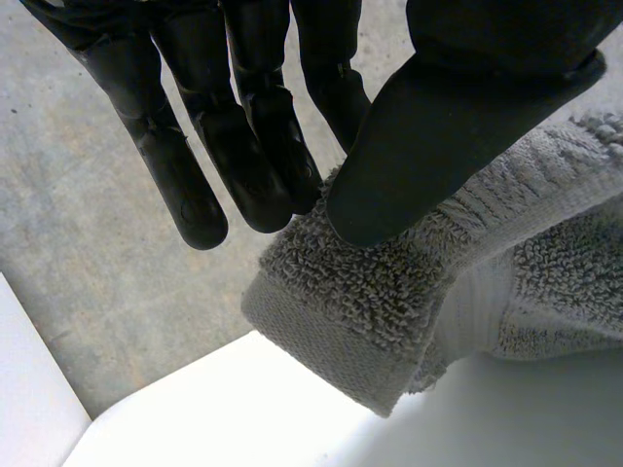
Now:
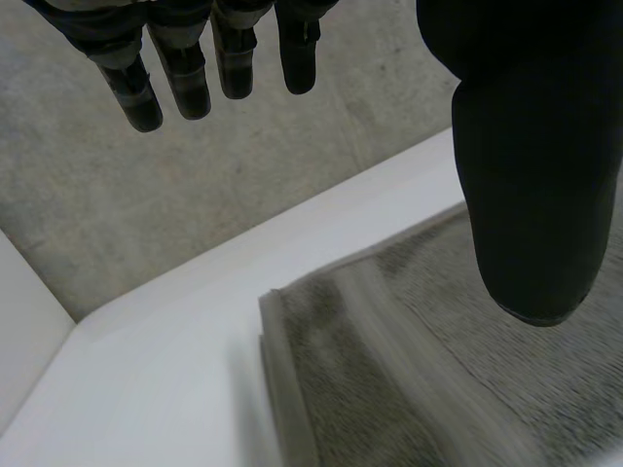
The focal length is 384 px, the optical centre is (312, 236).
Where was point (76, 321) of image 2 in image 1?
[92, 418]
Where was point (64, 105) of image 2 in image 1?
[104, 201]
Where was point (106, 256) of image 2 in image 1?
[129, 347]
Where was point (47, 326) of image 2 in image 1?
[61, 424]
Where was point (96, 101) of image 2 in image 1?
[133, 197]
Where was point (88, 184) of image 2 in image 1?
[118, 274]
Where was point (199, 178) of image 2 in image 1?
[225, 268]
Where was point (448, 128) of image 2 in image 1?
hidden
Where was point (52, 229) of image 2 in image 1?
[79, 319]
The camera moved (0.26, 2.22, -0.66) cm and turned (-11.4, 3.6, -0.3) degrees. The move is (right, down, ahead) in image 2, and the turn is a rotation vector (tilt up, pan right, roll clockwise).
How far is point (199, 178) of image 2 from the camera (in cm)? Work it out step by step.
Match in image 1: (225, 268)
Lens distortion: small
Without the rotation = (225, 268) rotated by (11.4, -3.6, 0.3) degrees = (199, 191)
Disparity in y = 191 - 178 = 13 px
Pixels from centre = 191 - 236 = -45 px
Depth = (focal length * move down - pixels from centre * move ahead) / disparity = (384 * 2.22 - (-45) * (-0.66)) / 13 = (852.48 - 29.7) / 13 = 822.78 / 13 = 63.3 cm
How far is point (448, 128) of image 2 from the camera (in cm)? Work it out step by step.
Match in image 1: hidden, so can't triangulate
Depth ≈ 72.8 cm
